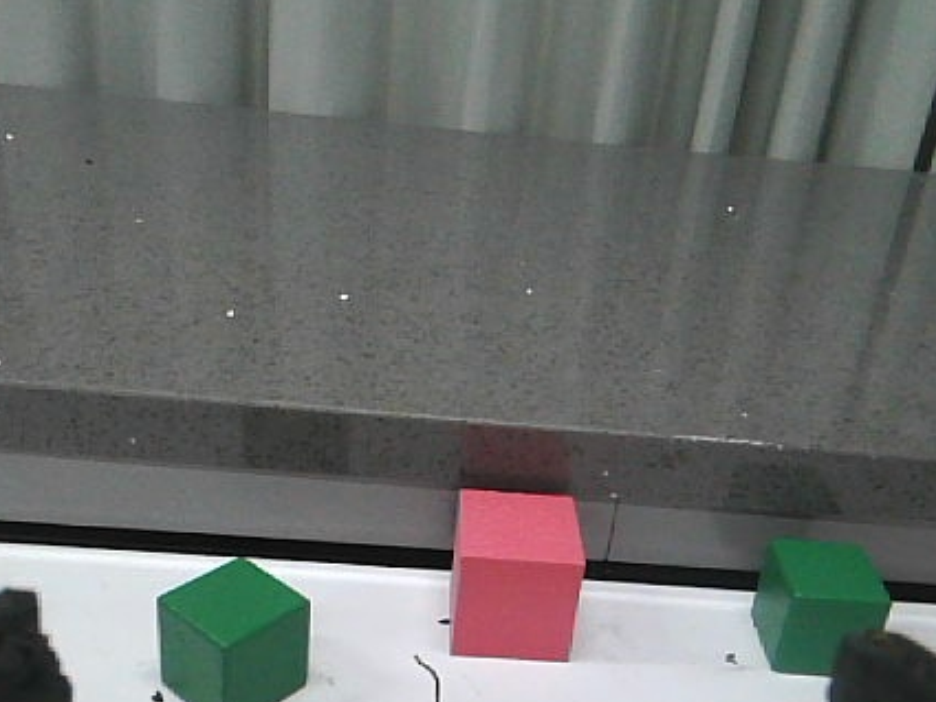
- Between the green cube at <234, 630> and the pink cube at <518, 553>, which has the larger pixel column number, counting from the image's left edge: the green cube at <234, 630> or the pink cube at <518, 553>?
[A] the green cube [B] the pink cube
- B
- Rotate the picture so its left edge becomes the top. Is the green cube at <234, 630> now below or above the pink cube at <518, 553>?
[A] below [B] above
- B
